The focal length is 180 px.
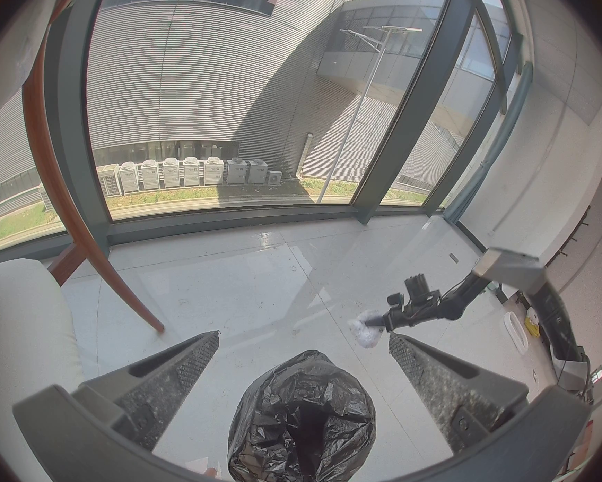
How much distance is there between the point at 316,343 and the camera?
0.555 metres

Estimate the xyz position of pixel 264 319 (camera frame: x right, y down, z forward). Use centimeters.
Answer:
(-12.2, 26.2, 56.2)

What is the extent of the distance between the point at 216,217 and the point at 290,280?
42.9 centimetres

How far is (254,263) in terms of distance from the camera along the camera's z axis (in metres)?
0.719

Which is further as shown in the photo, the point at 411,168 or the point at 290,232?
the point at 411,168

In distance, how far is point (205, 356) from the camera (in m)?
0.076

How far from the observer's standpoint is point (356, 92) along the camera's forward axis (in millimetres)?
713

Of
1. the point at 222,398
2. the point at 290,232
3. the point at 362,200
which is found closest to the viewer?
the point at 222,398

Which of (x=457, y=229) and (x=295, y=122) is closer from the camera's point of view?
(x=295, y=122)

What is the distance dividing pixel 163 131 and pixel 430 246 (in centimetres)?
198.2

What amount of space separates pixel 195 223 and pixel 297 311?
553mm

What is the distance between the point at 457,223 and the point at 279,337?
3402mm

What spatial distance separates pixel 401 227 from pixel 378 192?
0.562 m

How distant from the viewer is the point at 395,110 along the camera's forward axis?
0.880 meters

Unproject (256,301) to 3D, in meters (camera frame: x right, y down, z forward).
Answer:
(-0.155, 0.211, 0.602)

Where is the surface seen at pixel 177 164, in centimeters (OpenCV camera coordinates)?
(-47.7, -30.2, 58.6)

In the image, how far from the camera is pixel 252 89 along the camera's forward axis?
0.538 meters

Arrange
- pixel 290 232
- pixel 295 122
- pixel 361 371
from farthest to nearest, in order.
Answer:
pixel 290 232 > pixel 295 122 > pixel 361 371

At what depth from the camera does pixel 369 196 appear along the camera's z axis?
3.849 ft

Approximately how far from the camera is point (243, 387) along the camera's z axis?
391mm

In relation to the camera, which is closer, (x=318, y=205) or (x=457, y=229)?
(x=318, y=205)

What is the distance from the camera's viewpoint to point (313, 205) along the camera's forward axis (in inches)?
43.96

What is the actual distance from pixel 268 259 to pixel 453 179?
7.683 feet
